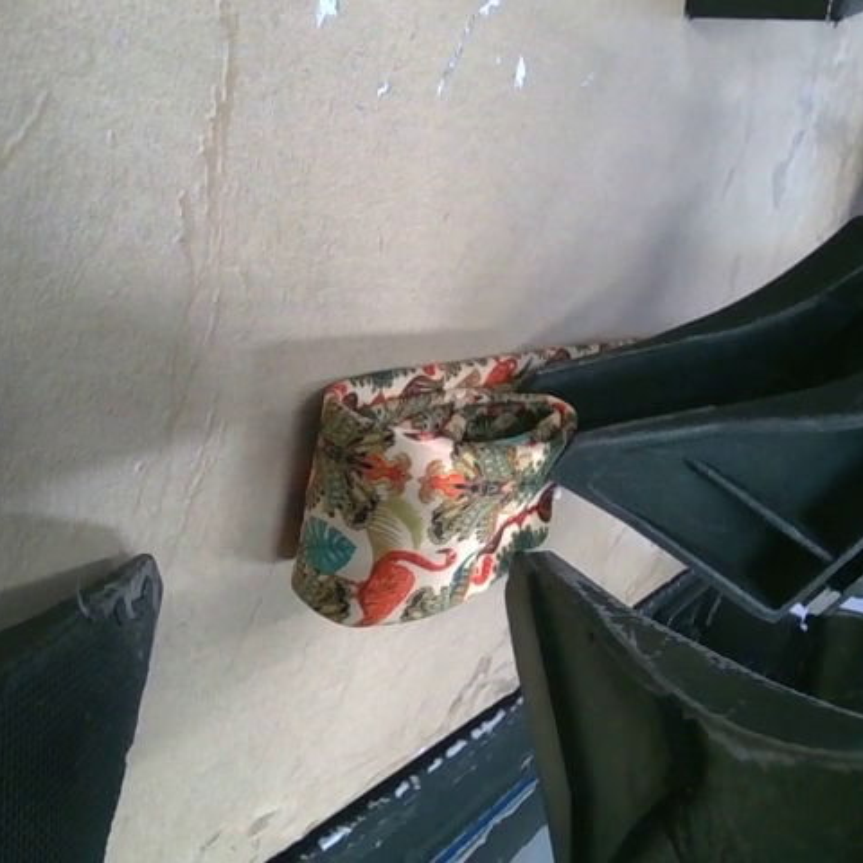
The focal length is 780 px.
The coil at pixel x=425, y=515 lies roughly 2 centimetres from the fingertips.
